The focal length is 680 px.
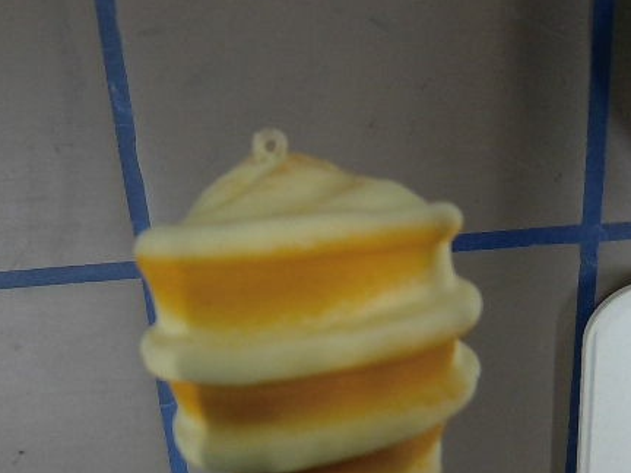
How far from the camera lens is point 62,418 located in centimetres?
38.7

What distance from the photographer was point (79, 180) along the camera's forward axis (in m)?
0.349

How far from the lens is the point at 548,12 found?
1.114ft

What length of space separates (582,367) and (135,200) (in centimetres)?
26.5

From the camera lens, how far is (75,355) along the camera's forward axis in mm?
376

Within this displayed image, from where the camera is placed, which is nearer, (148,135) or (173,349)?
(173,349)

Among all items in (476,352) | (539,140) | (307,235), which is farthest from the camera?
(476,352)

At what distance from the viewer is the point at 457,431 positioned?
15.81 inches

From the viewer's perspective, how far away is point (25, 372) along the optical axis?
0.377 m

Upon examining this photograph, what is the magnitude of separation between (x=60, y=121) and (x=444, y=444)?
28.2 centimetres

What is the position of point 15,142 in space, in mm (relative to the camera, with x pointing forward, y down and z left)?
(342, -48, 153)

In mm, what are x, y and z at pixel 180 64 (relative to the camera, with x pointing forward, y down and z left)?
(336, -84, 67)

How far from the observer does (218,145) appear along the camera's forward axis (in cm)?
34.8

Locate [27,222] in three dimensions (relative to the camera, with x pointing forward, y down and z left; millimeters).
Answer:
(354, -8, 153)

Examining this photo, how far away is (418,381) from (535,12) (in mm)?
283

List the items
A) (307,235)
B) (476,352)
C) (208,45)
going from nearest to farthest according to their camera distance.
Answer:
(307,235) < (208,45) < (476,352)

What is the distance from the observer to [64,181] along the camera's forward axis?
0.349 meters

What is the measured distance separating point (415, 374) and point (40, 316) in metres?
0.314

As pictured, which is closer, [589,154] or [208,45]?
[208,45]

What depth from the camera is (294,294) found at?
10.0 centimetres

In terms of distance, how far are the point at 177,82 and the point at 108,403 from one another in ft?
0.614

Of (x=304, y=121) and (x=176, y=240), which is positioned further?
(x=304, y=121)

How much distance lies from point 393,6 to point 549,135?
10.3 cm
